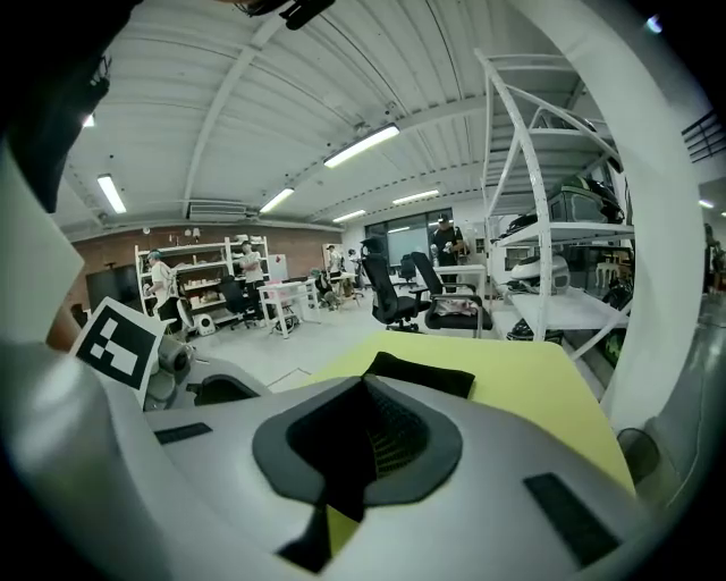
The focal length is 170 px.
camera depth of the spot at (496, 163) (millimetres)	1245
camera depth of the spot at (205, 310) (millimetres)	2961
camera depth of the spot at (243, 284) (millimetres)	3580
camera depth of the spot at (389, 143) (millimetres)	2309
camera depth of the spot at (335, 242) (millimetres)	6004
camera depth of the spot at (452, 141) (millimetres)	2183
